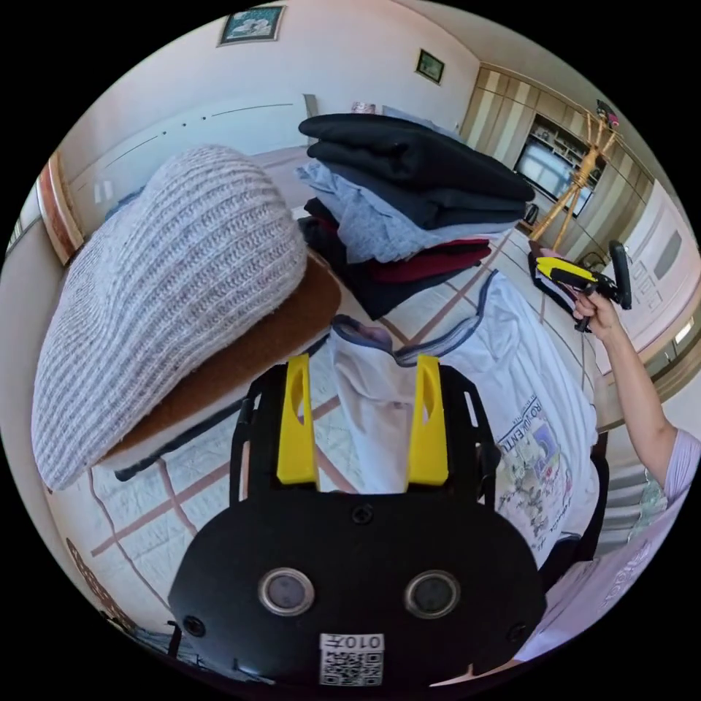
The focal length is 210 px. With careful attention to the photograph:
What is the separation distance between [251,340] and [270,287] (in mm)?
68

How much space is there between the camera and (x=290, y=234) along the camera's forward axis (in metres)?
0.094

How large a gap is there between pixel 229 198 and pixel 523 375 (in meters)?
0.369

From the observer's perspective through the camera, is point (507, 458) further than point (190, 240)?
Yes

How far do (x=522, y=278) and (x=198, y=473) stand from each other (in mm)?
712

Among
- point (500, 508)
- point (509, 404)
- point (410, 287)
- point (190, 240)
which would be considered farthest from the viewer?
point (410, 287)

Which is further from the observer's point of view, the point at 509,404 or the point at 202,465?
the point at 509,404

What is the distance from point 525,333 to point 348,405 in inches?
13.08

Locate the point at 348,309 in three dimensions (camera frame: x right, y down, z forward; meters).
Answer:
(-0.006, -0.066, 0.275)

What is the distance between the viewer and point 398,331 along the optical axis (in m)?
0.267

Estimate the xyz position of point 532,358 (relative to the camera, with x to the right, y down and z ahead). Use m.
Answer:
(0.294, 0.002, 0.261)

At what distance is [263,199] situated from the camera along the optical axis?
77 mm

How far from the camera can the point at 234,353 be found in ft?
0.477

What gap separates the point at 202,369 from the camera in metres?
0.131

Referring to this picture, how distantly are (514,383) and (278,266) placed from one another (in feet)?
1.024

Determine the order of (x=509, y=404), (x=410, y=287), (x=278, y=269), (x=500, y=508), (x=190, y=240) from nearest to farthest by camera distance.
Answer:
1. (x=190, y=240)
2. (x=278, y=269)
3. (x=500, y=508)
4. (x=509, y=404)
5. (x=410, y=287)

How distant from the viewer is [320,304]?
0.186 meters

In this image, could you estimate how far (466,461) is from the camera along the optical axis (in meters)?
0.063

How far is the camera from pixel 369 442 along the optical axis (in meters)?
0.197

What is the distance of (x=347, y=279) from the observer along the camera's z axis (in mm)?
283

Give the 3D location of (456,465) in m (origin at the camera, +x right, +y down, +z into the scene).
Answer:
(0.037, 0.038, 0.062)

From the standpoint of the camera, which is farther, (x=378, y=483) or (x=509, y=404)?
(x=509, y=404)
